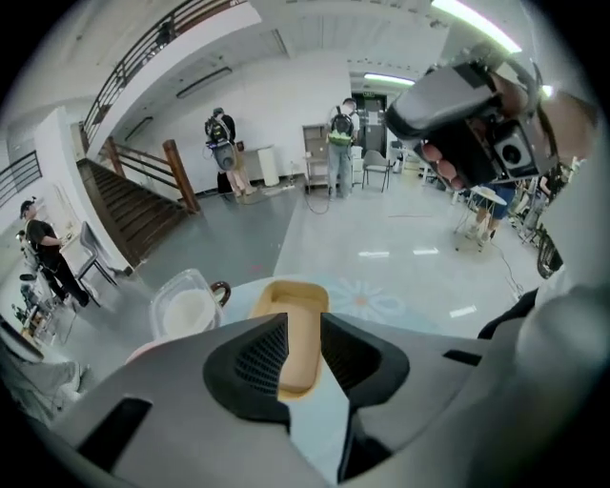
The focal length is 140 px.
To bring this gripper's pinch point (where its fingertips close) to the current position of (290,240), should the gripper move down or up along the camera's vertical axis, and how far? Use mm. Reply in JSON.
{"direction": "up", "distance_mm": 80}

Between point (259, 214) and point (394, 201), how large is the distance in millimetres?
2273

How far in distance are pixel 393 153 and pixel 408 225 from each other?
3.97m

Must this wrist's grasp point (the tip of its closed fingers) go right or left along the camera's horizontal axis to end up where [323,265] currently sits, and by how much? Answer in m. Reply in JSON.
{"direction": "right", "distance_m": 0.184}

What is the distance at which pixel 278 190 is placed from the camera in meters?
2.40

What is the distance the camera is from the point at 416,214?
1886mm

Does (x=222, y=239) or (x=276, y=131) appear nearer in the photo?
(x=222, y=239)

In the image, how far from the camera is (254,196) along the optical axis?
227.0 cm

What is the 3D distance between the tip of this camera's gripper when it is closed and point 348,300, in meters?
0.18

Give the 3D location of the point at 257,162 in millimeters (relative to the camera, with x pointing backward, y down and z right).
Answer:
(-2781, -1741, -982)

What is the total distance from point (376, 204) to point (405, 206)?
0.51 metres

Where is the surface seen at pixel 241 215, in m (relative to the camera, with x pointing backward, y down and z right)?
(-1.722, -0.350, -0.783)

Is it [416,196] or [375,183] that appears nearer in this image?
[416,196]

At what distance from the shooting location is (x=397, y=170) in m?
3.86

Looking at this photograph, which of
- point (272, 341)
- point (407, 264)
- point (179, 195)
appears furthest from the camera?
point (179, 195)

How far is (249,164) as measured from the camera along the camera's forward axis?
2806 millimetres

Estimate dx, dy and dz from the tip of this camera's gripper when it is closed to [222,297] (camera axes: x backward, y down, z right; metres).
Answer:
(-0.141, 0.053, -0.166)

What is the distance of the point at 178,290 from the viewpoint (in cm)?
20.1

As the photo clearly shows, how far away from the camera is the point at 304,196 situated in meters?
2.64

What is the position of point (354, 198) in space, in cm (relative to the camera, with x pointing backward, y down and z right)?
(-249.2, -82.0, 92.0)

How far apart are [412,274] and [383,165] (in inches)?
87.47

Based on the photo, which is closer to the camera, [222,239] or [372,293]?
[372,293]

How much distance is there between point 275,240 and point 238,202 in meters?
1.40

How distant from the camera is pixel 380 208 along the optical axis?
83.71 inches

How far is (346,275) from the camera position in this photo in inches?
49.46

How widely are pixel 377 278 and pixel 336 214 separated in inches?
46.37

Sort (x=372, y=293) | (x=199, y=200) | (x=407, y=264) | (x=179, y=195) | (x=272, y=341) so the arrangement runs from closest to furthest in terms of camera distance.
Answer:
(x=272, y=341) < (x=372, y=293) < (x=407, y=264) < (x=199, y=200) < (x=179, y=195)
